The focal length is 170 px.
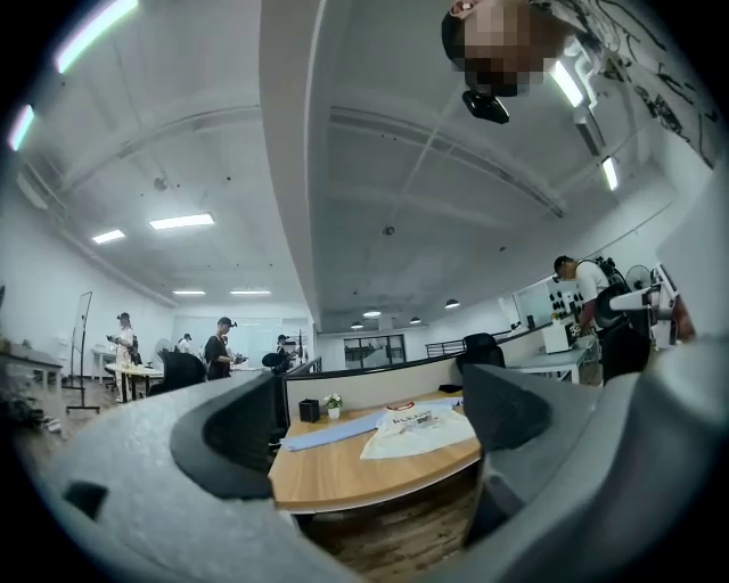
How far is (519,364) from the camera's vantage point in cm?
126.9

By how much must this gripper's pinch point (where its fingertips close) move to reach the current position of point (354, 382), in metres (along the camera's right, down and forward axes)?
(-0.118, 0.600, 0.996)

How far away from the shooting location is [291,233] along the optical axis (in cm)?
140.0

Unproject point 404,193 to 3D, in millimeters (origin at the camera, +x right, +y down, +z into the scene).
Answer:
(587, -1639, 2705)

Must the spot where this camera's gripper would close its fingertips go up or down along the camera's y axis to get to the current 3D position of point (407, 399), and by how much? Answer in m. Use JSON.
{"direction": "down", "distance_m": 0.779}

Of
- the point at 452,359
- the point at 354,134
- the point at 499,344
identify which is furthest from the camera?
the point at 354,134

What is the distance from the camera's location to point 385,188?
2.62m

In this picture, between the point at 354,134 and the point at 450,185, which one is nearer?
the point at 354,134

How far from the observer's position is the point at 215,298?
14.969ft

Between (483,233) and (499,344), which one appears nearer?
(499,344)

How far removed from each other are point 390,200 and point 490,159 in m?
1.75

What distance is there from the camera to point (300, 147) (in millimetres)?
725

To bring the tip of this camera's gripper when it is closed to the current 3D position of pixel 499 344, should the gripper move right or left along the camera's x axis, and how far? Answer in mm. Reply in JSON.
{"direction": "right", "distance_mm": 1374}

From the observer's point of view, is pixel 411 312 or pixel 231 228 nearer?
pixel 231 228

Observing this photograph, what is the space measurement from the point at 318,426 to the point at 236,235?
4.09 m

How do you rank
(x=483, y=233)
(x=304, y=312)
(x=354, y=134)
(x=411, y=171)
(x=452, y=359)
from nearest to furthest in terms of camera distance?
(x=452, y=359) → (x=354, y=134) → (x=411, y=171) → (x=483, y=233) → (x=304, y=312)

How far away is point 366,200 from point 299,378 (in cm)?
283.6

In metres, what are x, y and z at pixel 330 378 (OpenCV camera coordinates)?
(-0.270, 0.615, 1.074)

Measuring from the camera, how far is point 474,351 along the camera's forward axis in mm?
1315

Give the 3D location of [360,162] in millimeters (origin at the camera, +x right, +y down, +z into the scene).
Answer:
(-146, -1811, 2143)

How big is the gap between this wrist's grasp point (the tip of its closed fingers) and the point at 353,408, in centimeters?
121.4

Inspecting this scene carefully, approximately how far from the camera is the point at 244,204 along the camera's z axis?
8.232 ft

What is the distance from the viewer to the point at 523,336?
1678mm

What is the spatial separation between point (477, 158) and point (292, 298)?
5.93 meters

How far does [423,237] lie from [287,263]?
3672 millimetres

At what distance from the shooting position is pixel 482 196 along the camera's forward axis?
2770 mm

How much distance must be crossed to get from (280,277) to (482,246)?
614.3 cm
